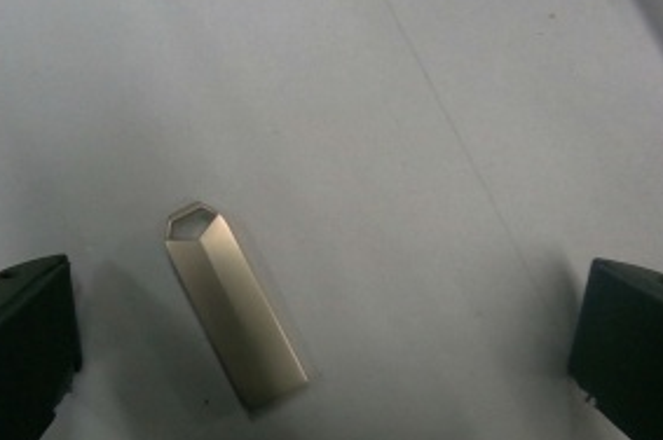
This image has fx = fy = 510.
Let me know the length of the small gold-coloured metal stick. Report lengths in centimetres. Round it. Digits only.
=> 4
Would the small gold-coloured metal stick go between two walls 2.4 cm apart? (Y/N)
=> Y
